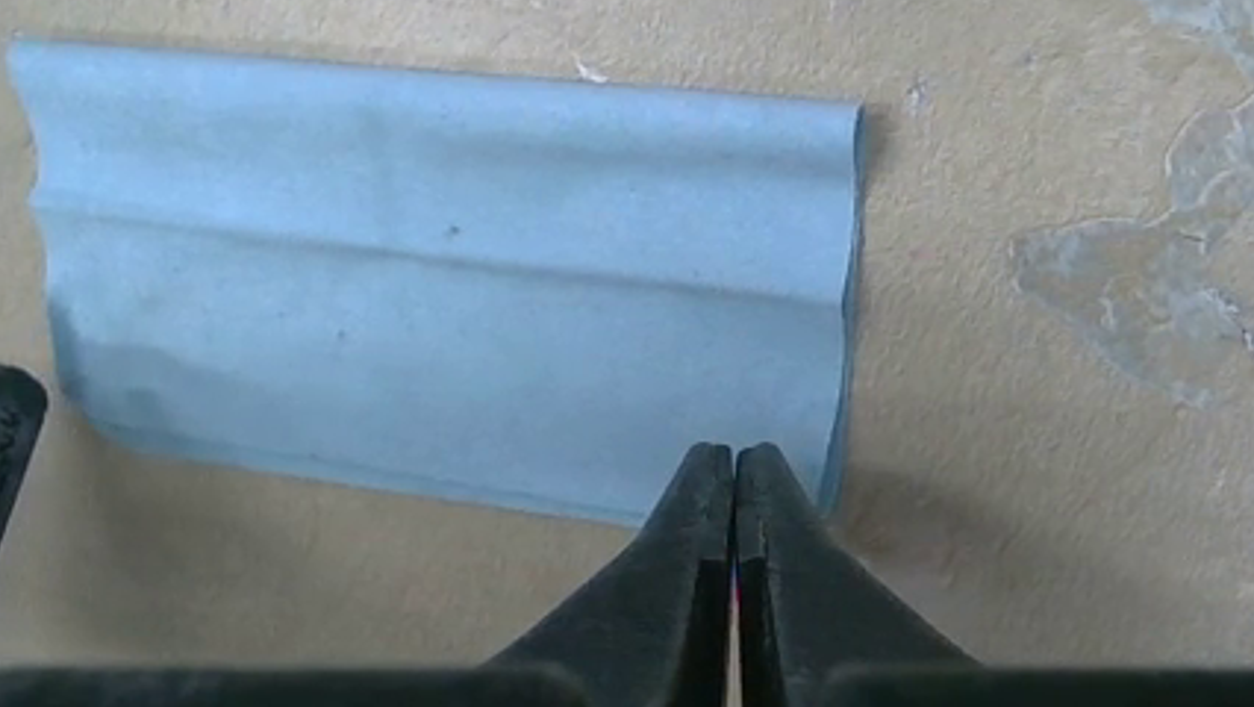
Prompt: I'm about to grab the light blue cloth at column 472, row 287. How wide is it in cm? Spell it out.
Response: seven centimetres

